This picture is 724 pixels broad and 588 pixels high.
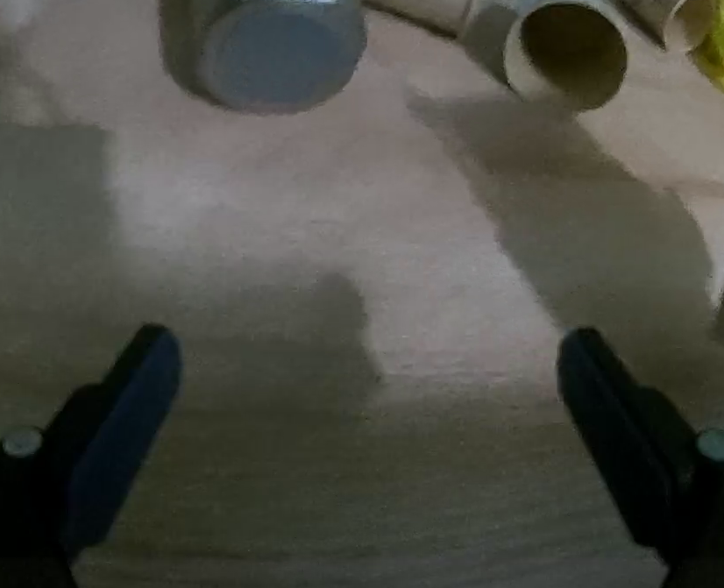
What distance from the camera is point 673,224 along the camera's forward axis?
0.883 feet

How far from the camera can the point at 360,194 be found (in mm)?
217

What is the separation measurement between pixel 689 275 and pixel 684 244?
2.3 centimetres

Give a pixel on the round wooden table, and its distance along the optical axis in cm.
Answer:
[280,240], 19.5 cm

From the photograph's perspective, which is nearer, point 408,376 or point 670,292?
point 408,376

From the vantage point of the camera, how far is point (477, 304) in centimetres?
20.5

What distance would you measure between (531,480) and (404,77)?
0.21 m

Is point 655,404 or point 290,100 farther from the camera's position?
point 290,100

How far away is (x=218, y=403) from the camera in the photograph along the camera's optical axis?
0.524 feet

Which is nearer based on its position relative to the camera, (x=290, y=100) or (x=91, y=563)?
(x=91, y=563)

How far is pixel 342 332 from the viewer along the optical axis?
18.4cm

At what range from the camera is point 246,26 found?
0.18 m

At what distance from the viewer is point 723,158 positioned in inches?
13.08

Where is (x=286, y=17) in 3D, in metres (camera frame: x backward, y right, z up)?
(-0.179, -0.029, 0.102)

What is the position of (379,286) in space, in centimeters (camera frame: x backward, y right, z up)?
(-19.7, 0.6, 0.3)

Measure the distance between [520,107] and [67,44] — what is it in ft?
0.81

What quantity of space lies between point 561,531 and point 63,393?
167 mm

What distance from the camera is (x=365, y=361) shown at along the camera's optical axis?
0.18 metres

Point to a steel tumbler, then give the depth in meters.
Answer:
(276, 12), 0.177 meters
